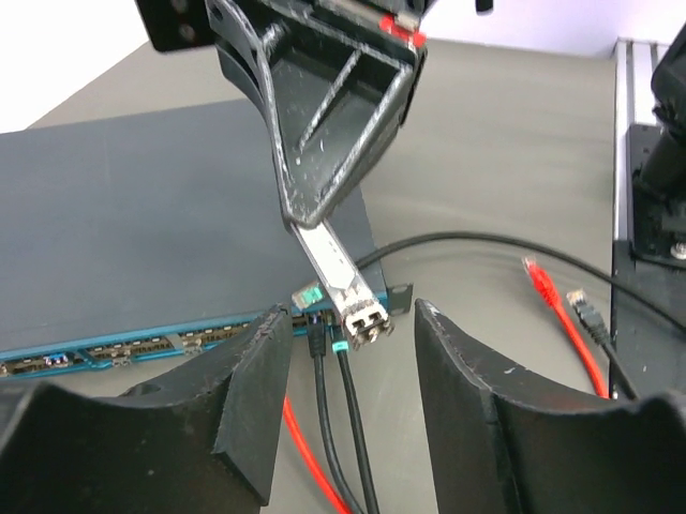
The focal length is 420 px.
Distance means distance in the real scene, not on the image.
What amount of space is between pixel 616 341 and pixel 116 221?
427mm

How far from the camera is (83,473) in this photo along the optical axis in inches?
1.68

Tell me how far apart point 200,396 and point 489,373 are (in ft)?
0.18

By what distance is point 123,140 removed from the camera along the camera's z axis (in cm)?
44.7

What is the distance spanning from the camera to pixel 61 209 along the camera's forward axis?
385mm

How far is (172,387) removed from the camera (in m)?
0.08

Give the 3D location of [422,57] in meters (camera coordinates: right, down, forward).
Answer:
(0.032, -0.085, 0.177)

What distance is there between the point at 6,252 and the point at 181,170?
162 mm

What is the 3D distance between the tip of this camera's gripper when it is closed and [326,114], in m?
0.09

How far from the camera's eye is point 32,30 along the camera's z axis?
547 millimetres

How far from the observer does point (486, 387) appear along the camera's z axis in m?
0.07

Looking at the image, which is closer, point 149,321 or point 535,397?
point 535,397

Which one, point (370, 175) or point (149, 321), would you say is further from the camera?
point (370, 175)

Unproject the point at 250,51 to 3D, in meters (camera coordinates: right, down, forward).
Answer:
(-0.042, -0.089, 0.179)

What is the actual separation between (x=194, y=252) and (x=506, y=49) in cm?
54.0

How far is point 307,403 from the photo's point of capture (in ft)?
0.99

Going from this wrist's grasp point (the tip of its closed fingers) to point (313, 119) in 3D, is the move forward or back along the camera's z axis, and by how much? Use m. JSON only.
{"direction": "forward", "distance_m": 0.027}

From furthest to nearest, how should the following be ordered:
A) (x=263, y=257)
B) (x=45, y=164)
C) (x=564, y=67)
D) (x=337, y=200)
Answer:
1. (x=564, y=67)
2. (x=45, y=164)
3. (x=263, y=257)
4. (x=337, y=200)

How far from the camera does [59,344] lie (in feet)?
0.97

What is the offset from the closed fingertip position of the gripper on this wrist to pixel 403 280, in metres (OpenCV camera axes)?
(0.047, 0.000, 0.215)

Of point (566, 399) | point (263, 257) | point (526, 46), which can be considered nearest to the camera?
point (566, 399)

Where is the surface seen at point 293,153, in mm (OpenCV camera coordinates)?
(-23, -43, 171)

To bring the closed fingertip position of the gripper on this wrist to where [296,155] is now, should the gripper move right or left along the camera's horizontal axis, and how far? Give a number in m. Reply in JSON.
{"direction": "left", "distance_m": 0.022}

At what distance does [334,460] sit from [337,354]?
82mm

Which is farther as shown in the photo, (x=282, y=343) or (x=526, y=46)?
(x=526, y=46)

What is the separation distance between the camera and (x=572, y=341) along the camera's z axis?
0.32 m

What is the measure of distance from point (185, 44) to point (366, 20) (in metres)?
0.12
